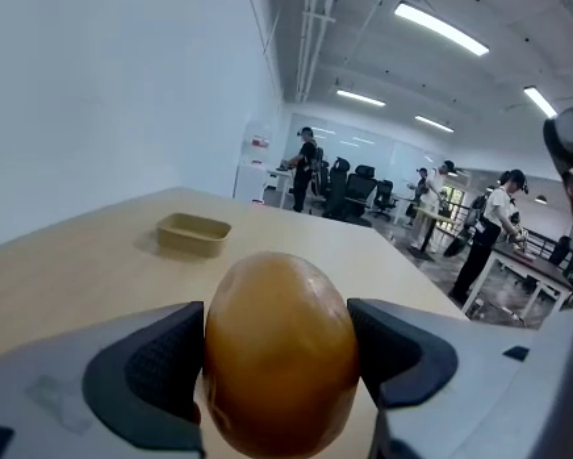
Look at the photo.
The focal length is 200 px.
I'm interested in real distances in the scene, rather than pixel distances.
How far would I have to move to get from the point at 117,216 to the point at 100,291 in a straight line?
1ft
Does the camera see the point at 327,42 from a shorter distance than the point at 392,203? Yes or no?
yes
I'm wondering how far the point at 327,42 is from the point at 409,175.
12ft
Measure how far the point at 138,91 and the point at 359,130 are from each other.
16ft
